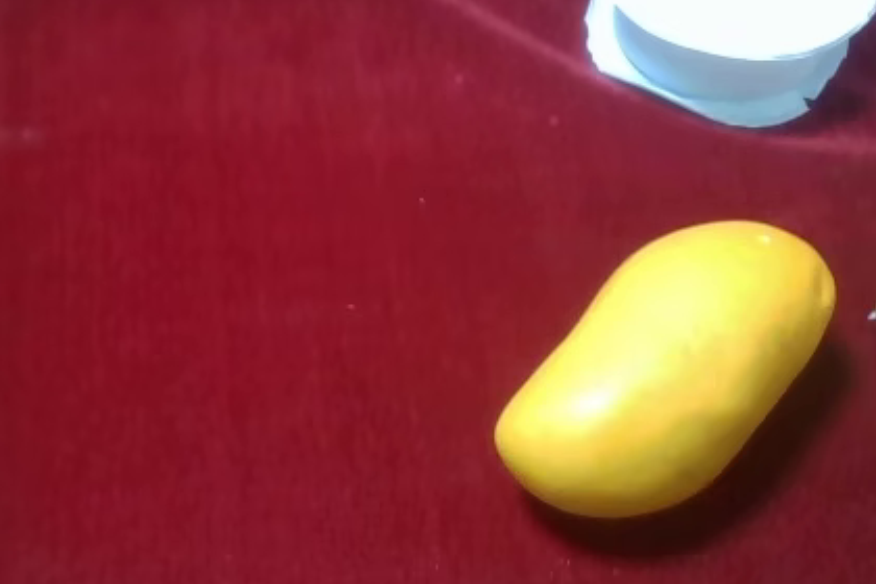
the mango at x=703, y=326 distance from viewpoint: 13.7 in
length (the mango at x=703, y=326): 4.3 in
breadth of the mango at x=703, y=326: 2.2 in
